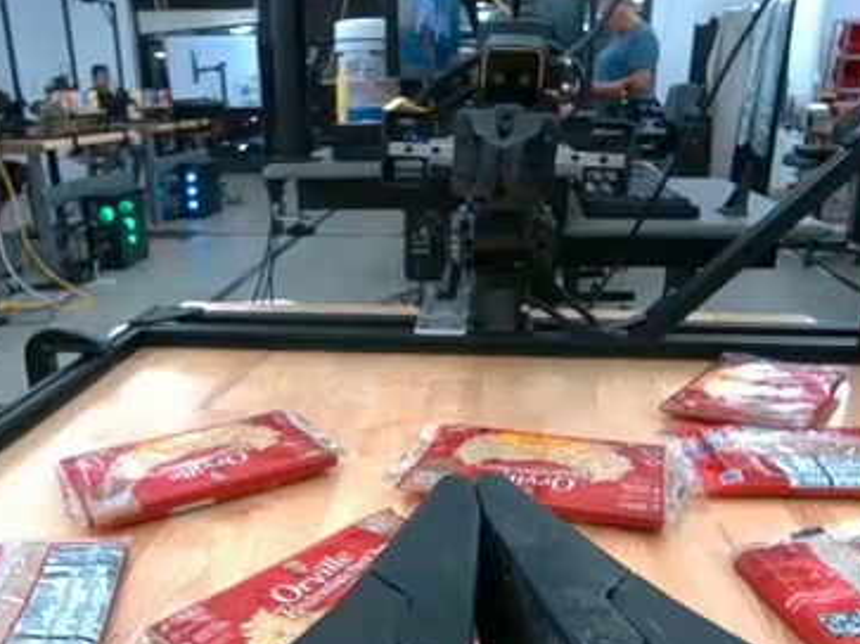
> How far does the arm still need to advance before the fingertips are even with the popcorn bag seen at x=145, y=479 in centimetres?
33.5
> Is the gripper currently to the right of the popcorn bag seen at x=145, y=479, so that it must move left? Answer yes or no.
Yes.
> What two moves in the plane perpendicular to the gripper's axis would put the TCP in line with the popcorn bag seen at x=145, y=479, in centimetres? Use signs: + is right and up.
-17.5, -16.2
